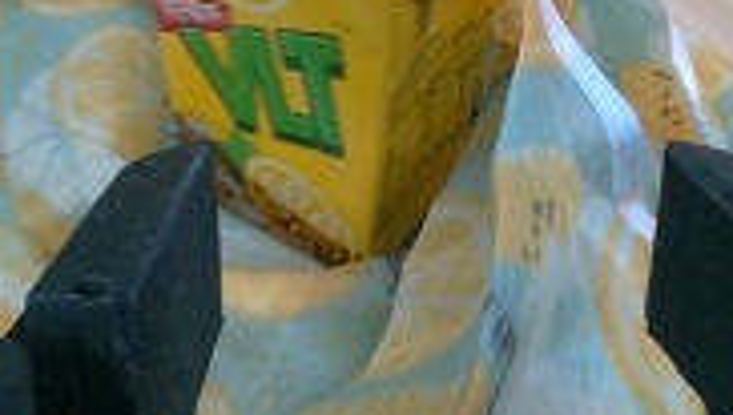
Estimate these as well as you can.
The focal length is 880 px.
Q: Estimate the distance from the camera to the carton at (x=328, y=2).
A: 14.6 centimetres
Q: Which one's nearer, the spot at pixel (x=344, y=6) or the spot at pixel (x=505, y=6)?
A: the spot at pixel (x=344, y=6)
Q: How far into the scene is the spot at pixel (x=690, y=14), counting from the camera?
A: 28.0 centimetres
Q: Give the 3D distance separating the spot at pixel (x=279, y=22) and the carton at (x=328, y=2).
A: 1.7 centimetres
